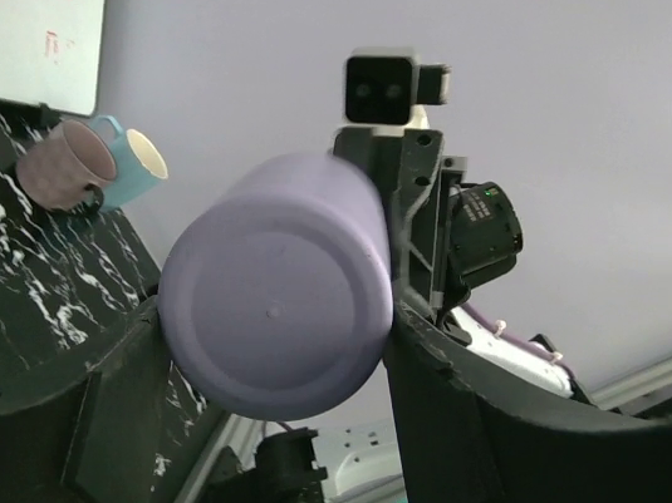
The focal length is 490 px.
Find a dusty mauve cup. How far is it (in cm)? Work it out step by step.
Location: (67, 169)
Endpoints: (37, 204), (101, 141)
Apparent size = √((101 - 37)² + (204 - 141)²) = 90 px
Real size ≈ 11.3 cm
Distance = focal length × real size / apparent size = 490 × 11.3 / 90 = 61.5 cm
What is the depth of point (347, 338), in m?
0.119
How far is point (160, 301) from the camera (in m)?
0.123
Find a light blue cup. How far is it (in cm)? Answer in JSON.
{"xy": [140, 162], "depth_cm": 64.8}
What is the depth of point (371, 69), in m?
0.286
